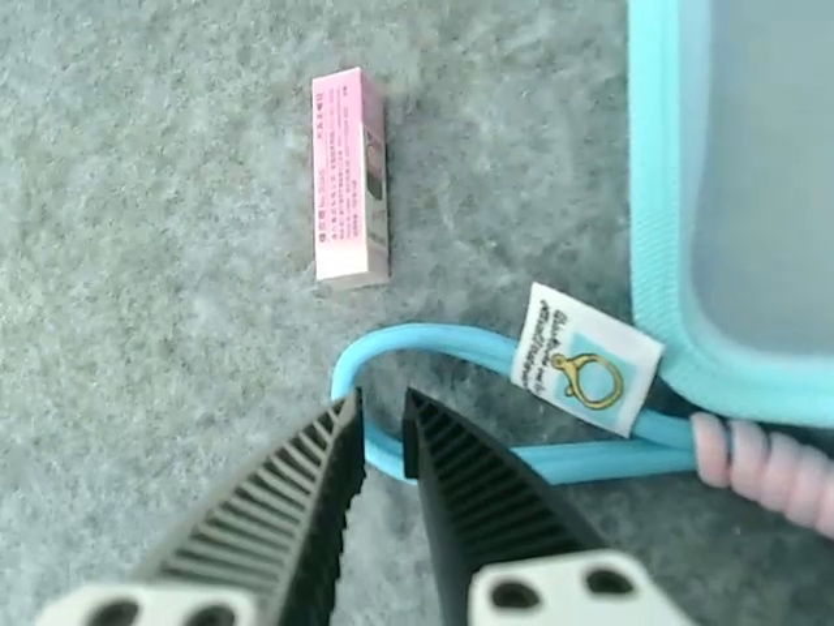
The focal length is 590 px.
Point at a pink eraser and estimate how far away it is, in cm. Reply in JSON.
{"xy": [348, 196], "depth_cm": 14.9}
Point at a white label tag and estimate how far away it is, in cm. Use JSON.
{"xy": [587, 372], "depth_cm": 12.3}
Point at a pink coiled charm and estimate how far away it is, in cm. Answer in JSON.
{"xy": [769, 459], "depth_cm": 11.0}
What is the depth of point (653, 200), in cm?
12.2
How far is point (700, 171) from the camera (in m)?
0.13
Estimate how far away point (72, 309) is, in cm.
19.9
